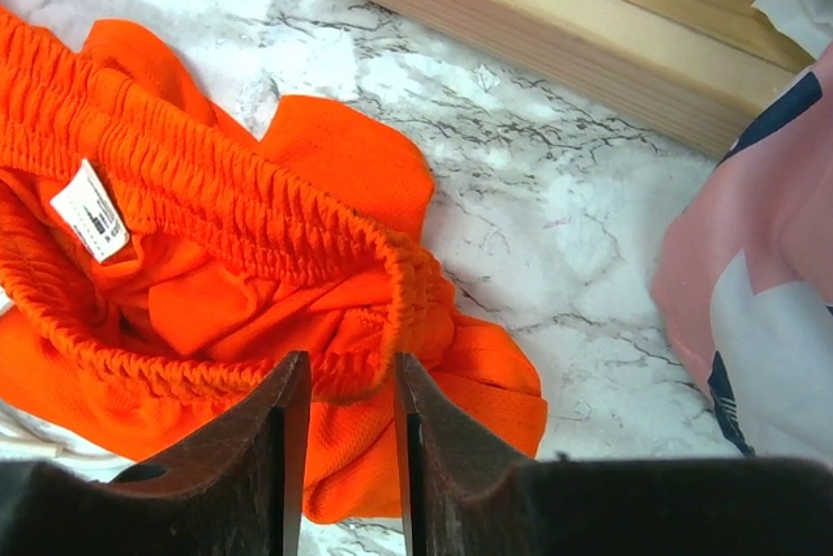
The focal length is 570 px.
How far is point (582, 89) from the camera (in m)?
0.213
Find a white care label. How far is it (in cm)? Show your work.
Pixel: (81, 204)
Endpoints: (70, 183), (121, 247)
Size in pixels = √((121 - 70)² + (247 - 183)²) = 82 px
Real size ≈ 3.0 cm
Depth = focal length · real size / size in pixels = 570 · 3.0 / 82 = 20.9 cm
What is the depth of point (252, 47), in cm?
24.8
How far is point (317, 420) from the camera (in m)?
0.181
